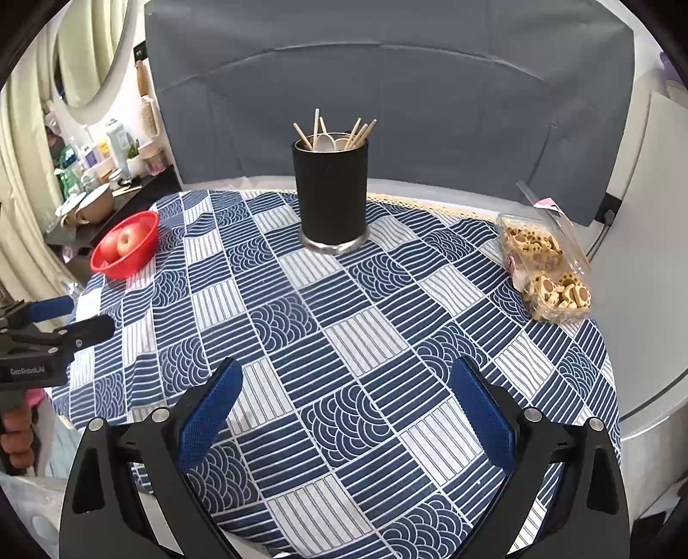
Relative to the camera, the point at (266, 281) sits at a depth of 38 cm.
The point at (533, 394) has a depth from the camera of 24 cm.
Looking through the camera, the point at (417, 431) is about 23 cm away.
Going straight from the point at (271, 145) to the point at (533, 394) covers 68 cm.
